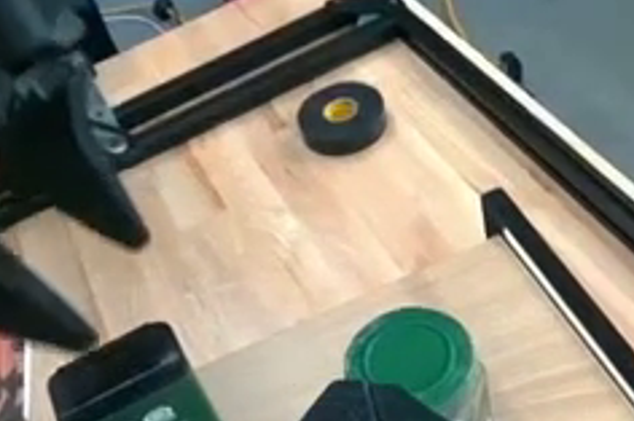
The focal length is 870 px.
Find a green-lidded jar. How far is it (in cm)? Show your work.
Location: (412, 347)
Opposite edges: (363, 329), (486, 389)
Span in pixels = sqrt((486 - 363)**2 + (389 - 329)**2) = 137 px
Real span ~ 4.7 cm
Depth = focal length * real span / span in pixels = 870 * 4.7 / 137 = 29.8 cm
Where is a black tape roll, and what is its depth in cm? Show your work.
Location: (339, 116)
Opposite edges: (299, 119), (385, 119)
Span in pixels = 385 - 299 = 86 px
Real span ~ 7.7 cm
Depth = focal length * real span / span in pixels = 870 * 7.7 / 86 = 77.9 cm
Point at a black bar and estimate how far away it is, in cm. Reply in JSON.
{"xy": [506, 223], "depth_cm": 45.2}
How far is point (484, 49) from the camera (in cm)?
207.1
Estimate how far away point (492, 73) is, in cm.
75.3
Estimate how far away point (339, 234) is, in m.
0.691
